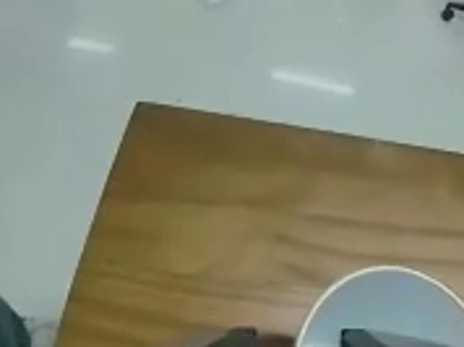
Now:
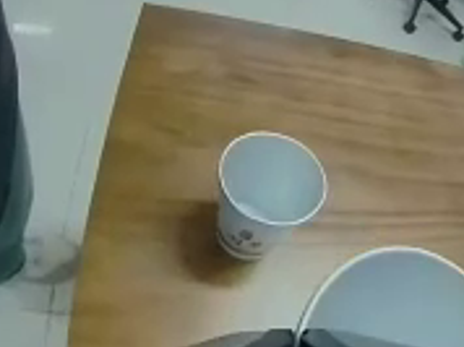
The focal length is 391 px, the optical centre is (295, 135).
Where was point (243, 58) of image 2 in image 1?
[311, 224]
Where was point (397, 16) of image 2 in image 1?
out of view
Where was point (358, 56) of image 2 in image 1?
out of view
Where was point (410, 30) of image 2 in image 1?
out of view
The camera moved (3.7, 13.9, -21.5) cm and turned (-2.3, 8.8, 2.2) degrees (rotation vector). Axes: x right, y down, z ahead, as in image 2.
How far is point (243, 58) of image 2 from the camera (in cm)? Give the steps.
Same point in image 1: (311, 224)
Lens distortion: small
Without the rotation = (311, 224) rotated by (2.3, -8.8, -2.2) degrees = (254, 208)
Disparity in y = 208 - 58 = 150 px
Pixels from centre = 208 - 135 = 73 px
Depth = (focal length * move down - pixels from centre * move ahead) / disparity = (391 * 13.9 - 73 * (-21.5)) / 150 = (5434.9 - (-1569.5)) / 150 = 7004.4 / 150 = 46.7 cm
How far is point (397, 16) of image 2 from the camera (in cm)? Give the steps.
Same point in image 1: out of view, so can't triangulate
Estimated depth ≈ 225.0 cm
